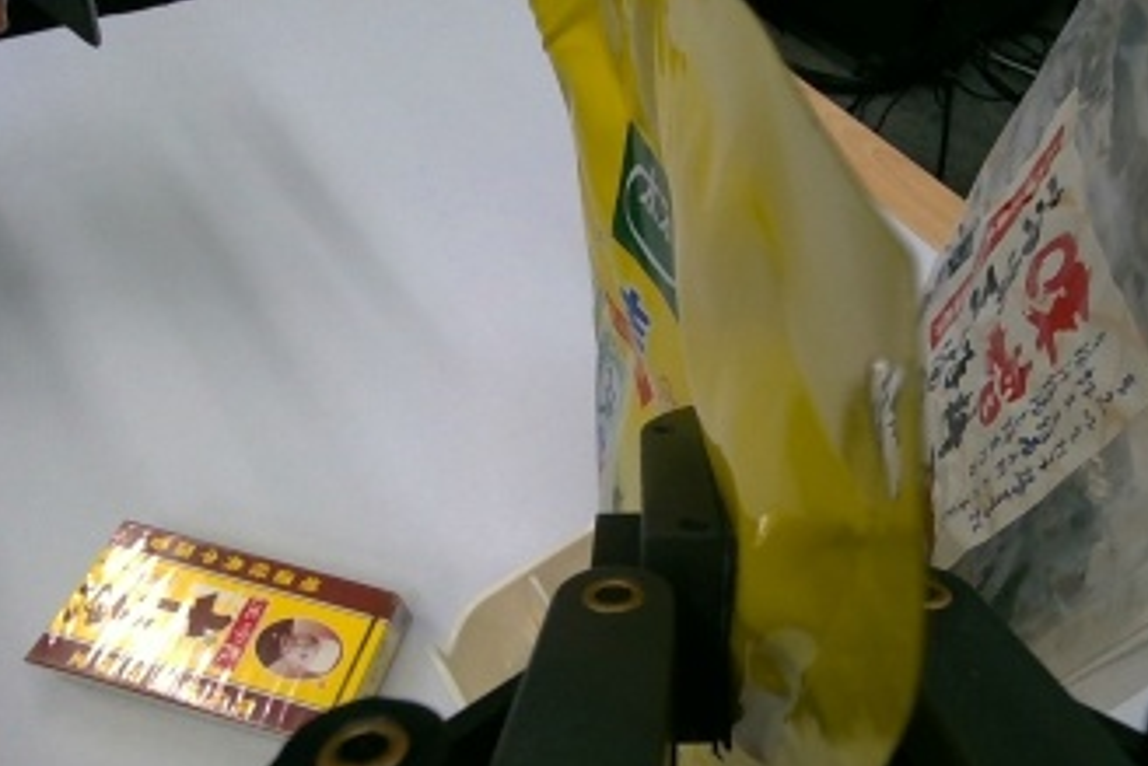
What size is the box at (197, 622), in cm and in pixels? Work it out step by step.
True span ≈ 12.2 cm
Edges: (77, 588), (383, 676)
Span in pixels = √((383 - 77)² + (676 - 588)²) = 318 px
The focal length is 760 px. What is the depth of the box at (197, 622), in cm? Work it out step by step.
Depth = focal length × true span / span in pixels = 760 × 12.2 / 318 = 29.2 cm
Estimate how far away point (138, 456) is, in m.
0.344
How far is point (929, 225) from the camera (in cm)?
47.2
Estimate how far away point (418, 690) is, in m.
0.296
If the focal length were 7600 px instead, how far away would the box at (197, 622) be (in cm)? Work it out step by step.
Depth = focal length × true span / span in pixels = 7600 × 12.2 / 318 = 291.6 cm
